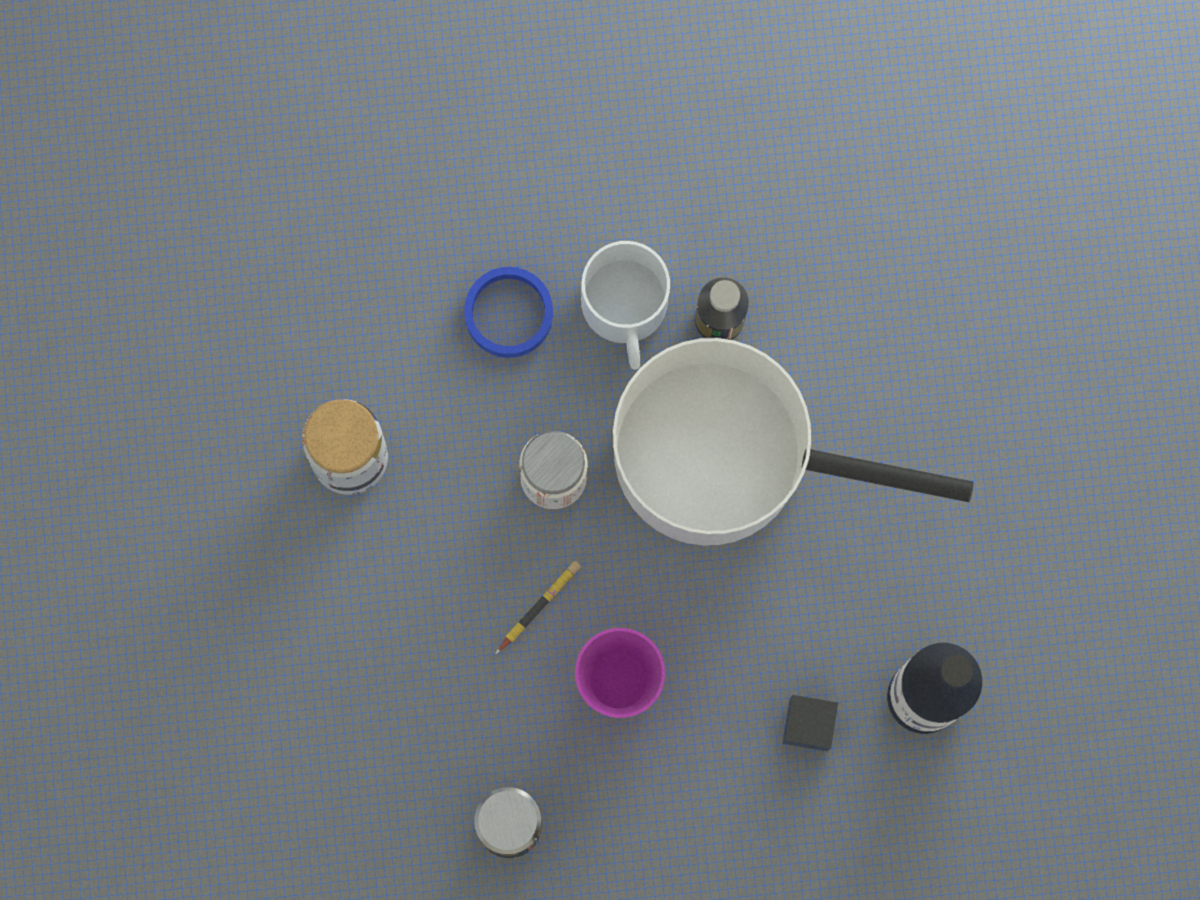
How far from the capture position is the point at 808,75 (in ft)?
11.942

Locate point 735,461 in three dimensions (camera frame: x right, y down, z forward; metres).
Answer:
(0.141, 0.012, 3.571)

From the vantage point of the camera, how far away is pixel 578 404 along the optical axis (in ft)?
11.754

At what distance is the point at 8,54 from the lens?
11.921ft

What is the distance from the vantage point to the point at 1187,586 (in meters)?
3.560

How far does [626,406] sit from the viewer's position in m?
3.540

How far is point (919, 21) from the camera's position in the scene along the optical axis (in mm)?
3651

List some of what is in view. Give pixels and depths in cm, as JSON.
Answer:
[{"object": "bottle", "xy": [934, 688], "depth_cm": 330.8}]

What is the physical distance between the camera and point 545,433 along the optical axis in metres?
3.470

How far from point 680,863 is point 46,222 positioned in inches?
37.06

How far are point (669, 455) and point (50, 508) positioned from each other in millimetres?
644

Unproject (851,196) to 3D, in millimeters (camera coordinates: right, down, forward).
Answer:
(265, -267, 3620)

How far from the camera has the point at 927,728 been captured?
3.462m

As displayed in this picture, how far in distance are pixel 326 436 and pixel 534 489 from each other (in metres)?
0.219

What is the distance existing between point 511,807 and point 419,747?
17.0cm
